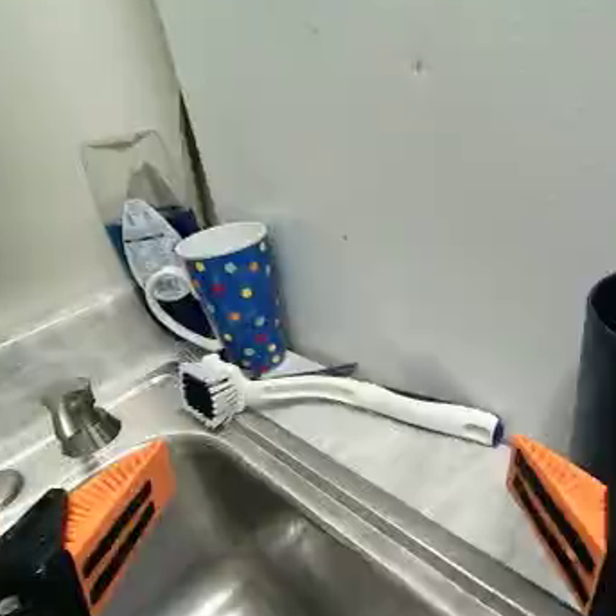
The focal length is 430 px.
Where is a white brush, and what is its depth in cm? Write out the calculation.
Pixel: (218, 392)
Opposite edges: (182, 389), (465, 406)
Size in the image = √((465 − 182)² + (406 − 389)²) = 284 px
Physical size ≈ 25.2 cm
Depth = focal length × physical size ÷ size in the image = 430 × 25.2 ÷ 284 = 38.2 cm
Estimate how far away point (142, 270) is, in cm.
44.2
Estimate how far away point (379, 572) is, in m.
0.272
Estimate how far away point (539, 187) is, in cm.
23.3
